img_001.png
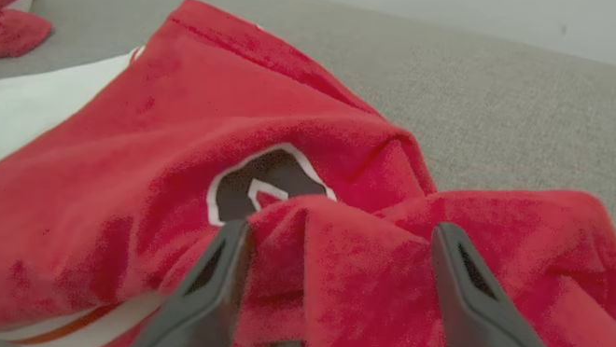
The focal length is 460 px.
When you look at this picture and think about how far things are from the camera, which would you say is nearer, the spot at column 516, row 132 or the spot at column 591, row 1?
spot at column 516, row 132
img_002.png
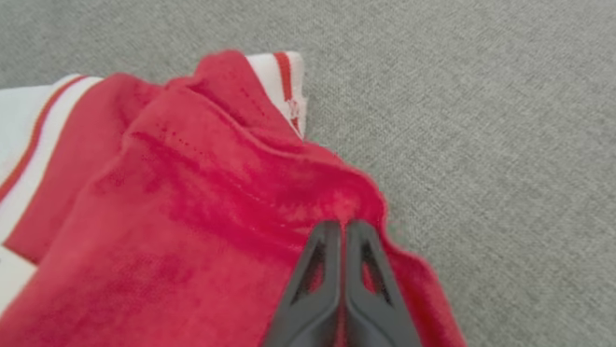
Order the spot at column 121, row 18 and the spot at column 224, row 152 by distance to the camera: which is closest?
spot at column 224, row 152
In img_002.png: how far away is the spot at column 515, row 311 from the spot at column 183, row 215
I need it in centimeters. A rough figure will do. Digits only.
8
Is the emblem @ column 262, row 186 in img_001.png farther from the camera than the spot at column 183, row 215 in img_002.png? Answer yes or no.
Yes
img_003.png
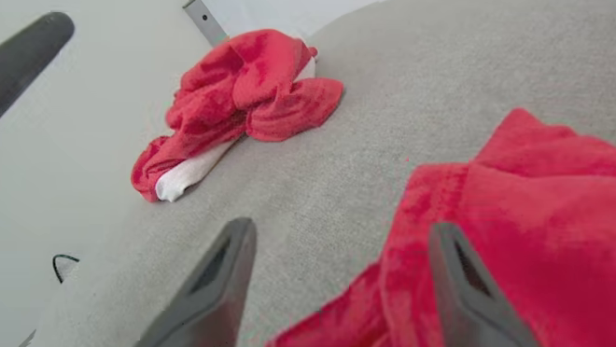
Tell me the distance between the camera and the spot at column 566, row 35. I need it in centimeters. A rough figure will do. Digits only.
23
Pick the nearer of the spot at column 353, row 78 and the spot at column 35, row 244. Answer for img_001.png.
spot at column 35, row 244
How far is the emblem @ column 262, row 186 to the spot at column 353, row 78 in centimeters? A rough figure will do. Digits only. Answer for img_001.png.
16
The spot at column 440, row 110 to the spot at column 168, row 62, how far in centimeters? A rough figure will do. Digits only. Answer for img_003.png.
94
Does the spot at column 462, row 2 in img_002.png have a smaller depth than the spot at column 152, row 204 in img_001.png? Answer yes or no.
No
